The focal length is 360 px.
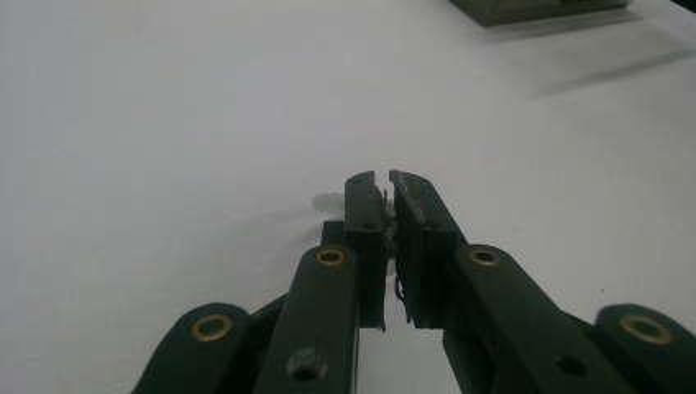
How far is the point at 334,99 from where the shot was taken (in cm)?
20.8

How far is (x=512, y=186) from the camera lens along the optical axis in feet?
0.614

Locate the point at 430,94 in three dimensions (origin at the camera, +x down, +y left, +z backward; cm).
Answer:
(-6.6, -5.5, -22.9)

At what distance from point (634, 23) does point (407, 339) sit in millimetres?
465

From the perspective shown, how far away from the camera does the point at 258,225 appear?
14.6 cm

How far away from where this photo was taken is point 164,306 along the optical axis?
12.1 centimetres

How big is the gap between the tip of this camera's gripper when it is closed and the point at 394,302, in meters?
0.035

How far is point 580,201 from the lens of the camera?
0.621 ft

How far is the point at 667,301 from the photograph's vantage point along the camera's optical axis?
0.157 metres

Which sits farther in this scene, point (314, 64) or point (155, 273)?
point (314, 64)

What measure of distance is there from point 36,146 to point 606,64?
0.403 meters

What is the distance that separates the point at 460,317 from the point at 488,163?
0.141 metres

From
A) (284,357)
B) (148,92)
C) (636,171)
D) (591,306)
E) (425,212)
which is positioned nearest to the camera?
(284,357)

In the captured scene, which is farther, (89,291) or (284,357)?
(89,291)

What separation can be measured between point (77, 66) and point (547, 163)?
26.5cm

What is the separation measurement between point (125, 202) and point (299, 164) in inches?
2.93

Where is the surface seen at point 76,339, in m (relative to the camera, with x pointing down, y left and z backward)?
(0.045, 0.084, -0.110)

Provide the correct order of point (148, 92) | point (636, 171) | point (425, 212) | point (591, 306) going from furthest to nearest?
1. point (636, 171)
2. point (148, 92)
3. point (591, 306)
4. point (425, 212)

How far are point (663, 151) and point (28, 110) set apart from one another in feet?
1.196

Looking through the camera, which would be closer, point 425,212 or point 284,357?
point 284,357

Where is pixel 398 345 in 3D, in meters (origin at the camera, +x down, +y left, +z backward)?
(0.053, -0.019, -0.127)

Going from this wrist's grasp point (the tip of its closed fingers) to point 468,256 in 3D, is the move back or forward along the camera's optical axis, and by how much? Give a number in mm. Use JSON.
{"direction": "back", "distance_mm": 39}

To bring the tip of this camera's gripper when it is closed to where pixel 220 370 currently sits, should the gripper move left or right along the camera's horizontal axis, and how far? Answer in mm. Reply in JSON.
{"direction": "left", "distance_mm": 28}

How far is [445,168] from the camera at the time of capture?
187mm

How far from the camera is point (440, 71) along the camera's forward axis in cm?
24.9

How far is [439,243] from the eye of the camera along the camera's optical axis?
3.11 inches

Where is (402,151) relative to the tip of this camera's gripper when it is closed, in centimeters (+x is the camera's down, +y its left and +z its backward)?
(-3.0, -1.9, -7.7)
